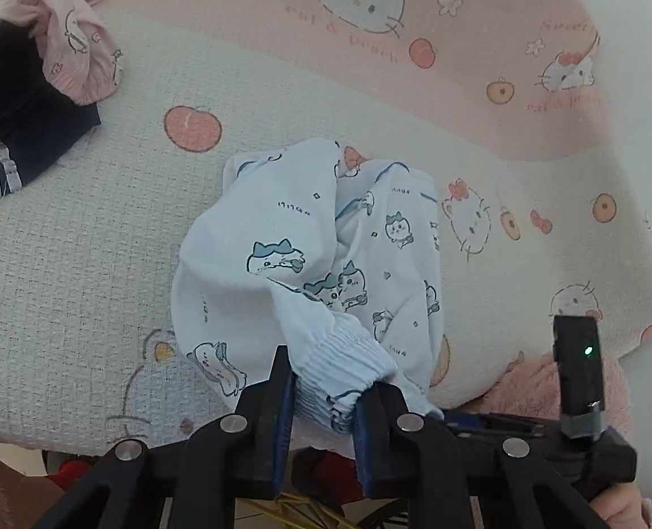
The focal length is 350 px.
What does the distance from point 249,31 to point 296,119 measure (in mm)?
143

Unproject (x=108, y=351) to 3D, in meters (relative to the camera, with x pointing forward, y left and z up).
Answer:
(0.201, 0.149, -0.060)

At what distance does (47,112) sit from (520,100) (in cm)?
78.0

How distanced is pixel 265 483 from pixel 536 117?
2.617ft

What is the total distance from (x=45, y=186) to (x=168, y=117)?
0.131m

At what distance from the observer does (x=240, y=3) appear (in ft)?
1.135

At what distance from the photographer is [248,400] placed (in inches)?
3.42

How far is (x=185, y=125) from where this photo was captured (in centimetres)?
28.9

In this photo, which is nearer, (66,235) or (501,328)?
(66,235)

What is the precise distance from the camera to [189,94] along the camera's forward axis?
0.302 metres

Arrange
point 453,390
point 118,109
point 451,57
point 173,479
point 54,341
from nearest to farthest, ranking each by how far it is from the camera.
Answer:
1. point 173,479
2. point 54,341
3. point 118,109
4. point 453,390
5. point 451,57

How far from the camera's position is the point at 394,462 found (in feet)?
0.220

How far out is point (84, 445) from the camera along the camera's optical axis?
0.566 ft

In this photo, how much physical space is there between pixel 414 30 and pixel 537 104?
0.323 m

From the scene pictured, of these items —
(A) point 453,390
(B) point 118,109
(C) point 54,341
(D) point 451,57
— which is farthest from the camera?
(D) point 451,57

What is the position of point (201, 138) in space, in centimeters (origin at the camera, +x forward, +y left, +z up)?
(29.5, 11.4, 11.7)

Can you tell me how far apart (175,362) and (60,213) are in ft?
0.466

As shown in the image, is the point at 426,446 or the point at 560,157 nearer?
the point at 426,446

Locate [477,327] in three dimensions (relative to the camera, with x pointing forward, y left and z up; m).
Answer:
(0.429, -0.202, -0.084)

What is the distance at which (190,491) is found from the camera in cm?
5.3

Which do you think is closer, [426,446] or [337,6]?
[426,446]

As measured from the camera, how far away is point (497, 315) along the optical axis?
0.458 m

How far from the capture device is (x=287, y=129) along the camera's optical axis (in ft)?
1.177
